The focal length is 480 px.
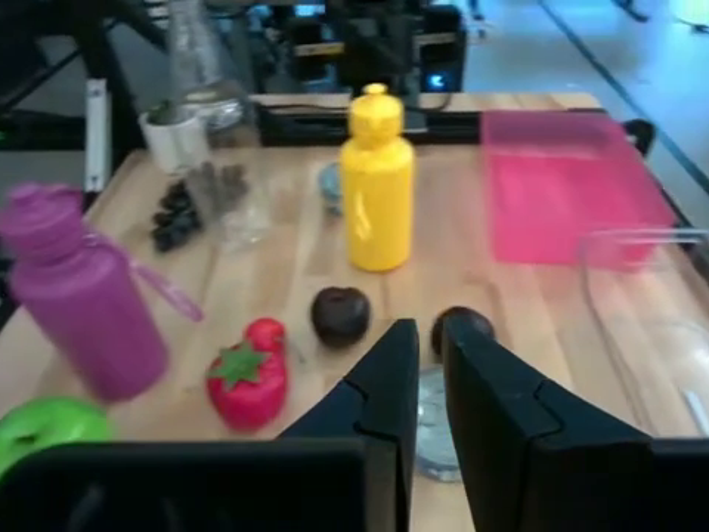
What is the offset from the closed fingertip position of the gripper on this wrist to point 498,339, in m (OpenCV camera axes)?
(0.119, 0.052, 0.346)

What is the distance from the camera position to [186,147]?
482 millimetres

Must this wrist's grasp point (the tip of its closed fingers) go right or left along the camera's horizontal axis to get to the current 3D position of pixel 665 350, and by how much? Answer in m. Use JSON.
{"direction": "right", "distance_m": 0.275}

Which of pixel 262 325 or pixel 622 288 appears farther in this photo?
pixel 622 288

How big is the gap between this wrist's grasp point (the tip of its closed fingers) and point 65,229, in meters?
0.31

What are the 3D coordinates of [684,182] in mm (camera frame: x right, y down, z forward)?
(1535, -389, 2102)

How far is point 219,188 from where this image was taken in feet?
1.68

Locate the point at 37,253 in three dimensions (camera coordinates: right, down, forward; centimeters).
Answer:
(-20.7, -0.8, 33.1)

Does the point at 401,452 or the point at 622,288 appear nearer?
the point at 401,452

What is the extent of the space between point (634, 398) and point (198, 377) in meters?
0.38

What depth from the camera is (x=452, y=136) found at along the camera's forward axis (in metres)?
0.72

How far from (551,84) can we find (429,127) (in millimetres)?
2685

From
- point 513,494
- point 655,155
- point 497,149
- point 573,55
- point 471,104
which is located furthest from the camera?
point 573,55

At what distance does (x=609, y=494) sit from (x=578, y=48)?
4.13 meters

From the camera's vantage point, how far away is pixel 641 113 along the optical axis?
2624 millimetres

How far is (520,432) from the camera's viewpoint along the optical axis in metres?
0.06

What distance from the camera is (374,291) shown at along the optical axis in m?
0.51

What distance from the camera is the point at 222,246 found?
22.61 inches

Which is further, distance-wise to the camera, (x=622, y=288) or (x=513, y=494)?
(x=622, y=288)

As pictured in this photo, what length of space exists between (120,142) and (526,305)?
2.038ft

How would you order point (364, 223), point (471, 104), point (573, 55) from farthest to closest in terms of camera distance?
point (573, 55)
point (471, 104)
point (364, 223)

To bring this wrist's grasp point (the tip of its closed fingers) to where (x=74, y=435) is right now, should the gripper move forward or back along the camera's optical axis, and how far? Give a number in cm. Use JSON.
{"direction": "forward", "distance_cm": 23.4}

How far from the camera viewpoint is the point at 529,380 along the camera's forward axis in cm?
7.3

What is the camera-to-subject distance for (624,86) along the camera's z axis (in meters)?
2.91

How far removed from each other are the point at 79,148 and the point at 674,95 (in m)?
3.25

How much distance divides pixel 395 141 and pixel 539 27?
13.573 ft

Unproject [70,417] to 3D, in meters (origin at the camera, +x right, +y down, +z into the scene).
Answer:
(-0.196, 0.105, 0.348)
